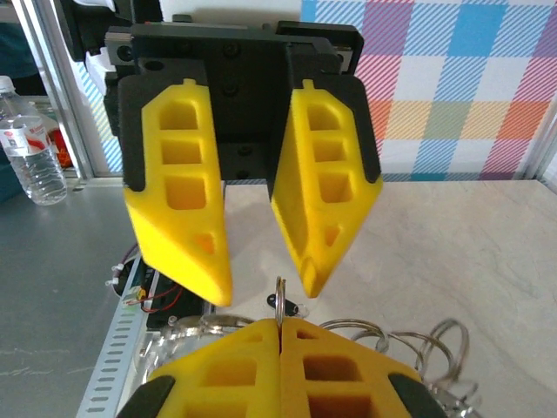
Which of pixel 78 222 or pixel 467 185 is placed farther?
pixel 467 185

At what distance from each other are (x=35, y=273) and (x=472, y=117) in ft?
2.87

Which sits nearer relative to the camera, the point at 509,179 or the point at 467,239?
the point at 467,239

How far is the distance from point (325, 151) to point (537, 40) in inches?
31.30

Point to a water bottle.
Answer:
(26, 140)

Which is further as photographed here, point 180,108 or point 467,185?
point 467,185

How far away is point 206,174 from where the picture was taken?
9.5 centimetres

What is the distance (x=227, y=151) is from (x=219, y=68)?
37 mm

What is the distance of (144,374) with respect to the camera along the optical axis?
39.3cm

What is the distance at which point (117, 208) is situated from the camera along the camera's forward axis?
0.65 meters

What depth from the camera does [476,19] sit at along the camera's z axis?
24.51 inches

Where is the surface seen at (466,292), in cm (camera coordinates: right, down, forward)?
(28.5, 12.1, 50.3)

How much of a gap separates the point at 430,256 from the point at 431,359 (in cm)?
19.3

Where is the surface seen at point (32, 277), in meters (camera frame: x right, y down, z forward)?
(-0.361, 0.100, 0.505)

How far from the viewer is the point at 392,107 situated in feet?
2.33

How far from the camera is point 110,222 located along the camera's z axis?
61.4 centimetres

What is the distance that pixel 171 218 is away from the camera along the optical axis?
0.09m

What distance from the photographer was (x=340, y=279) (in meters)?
0.52
